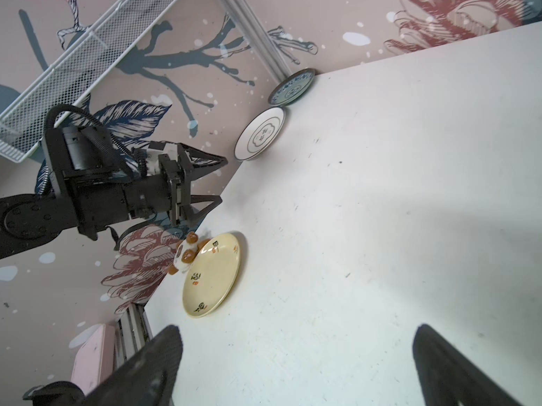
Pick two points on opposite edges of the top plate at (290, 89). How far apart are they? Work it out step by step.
Physical size ≈ 14.8 cm
Opposite edges: (271, 105), (314, 69)
Size in the image = √((314 − 271)² + (105 − 69)²) = 56 px
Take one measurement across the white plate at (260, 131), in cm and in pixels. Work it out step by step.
Physical size ≈ 17.8 cm
Opposite edges: (235, 157), (283, 110)
Size in the image = √((283 − 235)² + (157 − 110)²) = 67 px
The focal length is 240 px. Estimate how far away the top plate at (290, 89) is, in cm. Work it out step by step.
Depth = focal length × physical size ÷ size in the image = 240 × 14.8 ÷ 56 = 63.4 cm
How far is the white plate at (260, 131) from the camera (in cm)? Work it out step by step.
Depth = focal length × physical size ÷ size in the image = 240 × 17.8 ÷ 67 = 63.8 cm
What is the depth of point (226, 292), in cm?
39.6
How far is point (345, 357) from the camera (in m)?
0.26
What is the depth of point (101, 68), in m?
0.46
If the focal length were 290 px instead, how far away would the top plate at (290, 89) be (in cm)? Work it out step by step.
Depth = focal length × physical size ÷ size in the image = 290 × 14.8 ÷ 56 = 76.6 cm
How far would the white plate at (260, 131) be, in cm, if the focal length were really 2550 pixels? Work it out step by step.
Depth = focal length × physical size ÷ size in the image = 2550 × 17.8 ÷ 67 = 677.5 cm
